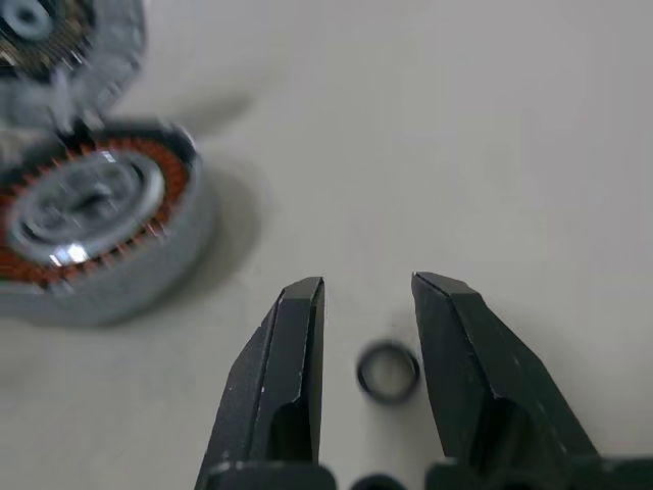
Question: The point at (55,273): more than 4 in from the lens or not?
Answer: yep

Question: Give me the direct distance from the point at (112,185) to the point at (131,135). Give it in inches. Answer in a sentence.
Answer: The estimated distance from the point at (131,135) to the point at (112,185) is 1.3 in.

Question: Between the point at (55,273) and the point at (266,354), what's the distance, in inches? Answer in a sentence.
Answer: Between the point at (55,273) and the point at (266,354), the distance is 4.2 in.

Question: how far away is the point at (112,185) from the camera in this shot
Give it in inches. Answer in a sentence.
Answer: The point at (112,185) is at a depth of 6.3 in.

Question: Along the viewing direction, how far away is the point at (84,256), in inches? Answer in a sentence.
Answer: Along the camera's viewing axis, the point at (84,256) is 5.5 in out.

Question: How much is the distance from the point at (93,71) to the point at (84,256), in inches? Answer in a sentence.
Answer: The distance from the point at (93,71) to the point at (84,256) is 3.6 in.

